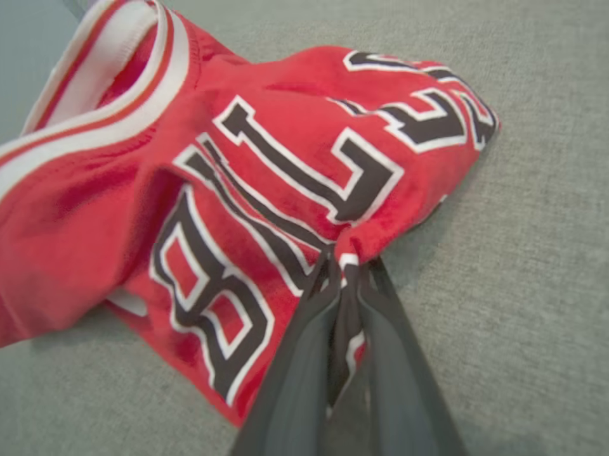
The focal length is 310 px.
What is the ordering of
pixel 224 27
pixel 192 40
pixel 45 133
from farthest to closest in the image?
pixel 224 27
pixel 192 40
pixel 45 133

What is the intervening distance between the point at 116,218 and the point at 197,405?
0.076 m

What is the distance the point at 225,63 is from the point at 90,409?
0.529ft

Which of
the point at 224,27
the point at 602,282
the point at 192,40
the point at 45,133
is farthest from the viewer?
the point at 224,27

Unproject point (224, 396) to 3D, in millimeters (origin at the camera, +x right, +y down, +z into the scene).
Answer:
(-23, 49, 94)

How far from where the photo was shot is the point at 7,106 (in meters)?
0.396

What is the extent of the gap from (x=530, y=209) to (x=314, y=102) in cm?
8.0

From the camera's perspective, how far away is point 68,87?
0.166m

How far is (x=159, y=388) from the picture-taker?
120mm

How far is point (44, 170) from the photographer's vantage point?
13.1 centimetres

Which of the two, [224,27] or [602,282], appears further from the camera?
[224,27]

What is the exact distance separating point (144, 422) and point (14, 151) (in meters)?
0.118

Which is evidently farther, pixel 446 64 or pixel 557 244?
pixel 446 64

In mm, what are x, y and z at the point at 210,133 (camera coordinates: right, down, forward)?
(-32, -33, 113)

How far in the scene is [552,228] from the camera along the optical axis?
92mm

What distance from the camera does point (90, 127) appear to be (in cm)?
14.3

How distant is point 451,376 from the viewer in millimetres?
85

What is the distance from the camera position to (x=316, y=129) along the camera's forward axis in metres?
0.095

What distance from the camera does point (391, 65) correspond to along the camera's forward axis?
0.105 metres

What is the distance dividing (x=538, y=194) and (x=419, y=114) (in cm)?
5.2

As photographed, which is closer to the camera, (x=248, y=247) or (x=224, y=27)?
(x=248, y=247)

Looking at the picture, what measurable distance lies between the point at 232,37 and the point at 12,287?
0.220 meters

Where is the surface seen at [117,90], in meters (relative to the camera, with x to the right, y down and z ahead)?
(-0.096, -0.071, 0.169)
